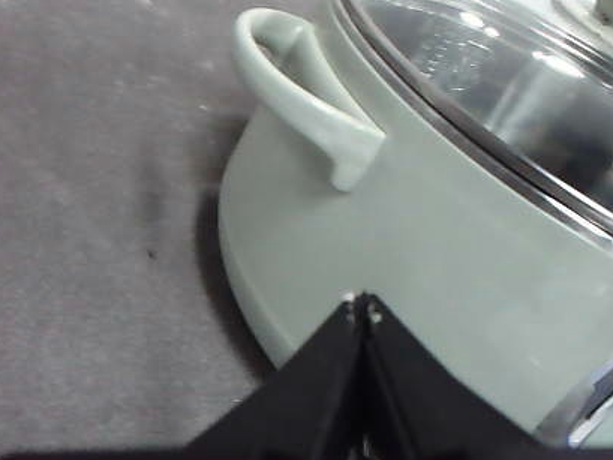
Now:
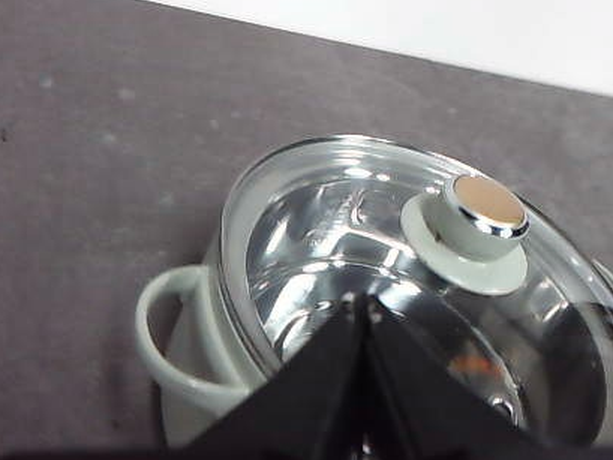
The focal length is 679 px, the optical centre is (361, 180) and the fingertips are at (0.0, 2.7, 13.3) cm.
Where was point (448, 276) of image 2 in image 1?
out of view
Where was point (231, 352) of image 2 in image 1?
[361, 94]
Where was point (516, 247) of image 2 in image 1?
out of view
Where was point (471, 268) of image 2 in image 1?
out of view
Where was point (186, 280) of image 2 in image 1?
[285, 33]
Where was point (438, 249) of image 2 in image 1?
[608, 31]
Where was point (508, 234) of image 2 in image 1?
out of view
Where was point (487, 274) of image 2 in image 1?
out of view
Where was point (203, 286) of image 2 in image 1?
[312, 36]
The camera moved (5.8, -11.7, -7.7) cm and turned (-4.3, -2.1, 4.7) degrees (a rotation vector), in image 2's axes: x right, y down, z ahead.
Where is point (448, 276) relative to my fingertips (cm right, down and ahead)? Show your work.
Match in image 1: out of view, so can't triangulate
Depth: about 31.5 cm
Right of the camera = (x - centre x) * depth / focal length = (448 - 361) * 31.5 / 679 = 4.0 cm
Down from the camera = (y - centre y) * depth / focal length = (276 - 180) * 31.5 / 679 = 4.5 cm
From the fingertips = (right, down, depth) - fingertips = (4.0, 4.5, 31.5) - (0.0, 2.7, 13.3) = (4.0, 1.8, 18.2) cm
If I closed now, would that point be between the fingertips? no
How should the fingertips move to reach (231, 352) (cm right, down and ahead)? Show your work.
Match in image 1: (361, 94)
Lens distortion: small
With the camera's turn undone = (361, 94) rotated by (4.3, 2.1, -4.7) degrees = (377, 41)
Disparity in y = 41 - 352 = -311 px
Pixels from centre = 41 - 180 = -139 px
Depth = (focal length * move down - pixels from centre * move ahead) / disparity = (679 * (-11.7) - (-139) * (-7.7)) / (-311) = (-7944.3 - 1070.3) / (-311) = -9014.6 / (-311) = 29.0 cm
Right of the camera = (x - centre x) * depth / focal length = (231 - 361) * 29.0 / 679 = -5.6 cm
Down from the camera = (y - centre y) * depth / focal length = (352 - 180) * 29.0 / 679 = 7.3 cm
From the fingertips = (right, down, depth) - fingertips = (-5.6, 7.3, 29.0) - (0.0, 2.7, 13.3) = (-5.6, 4.6, 15.7) cm
If I closed now, would that point be between the fingertips? no
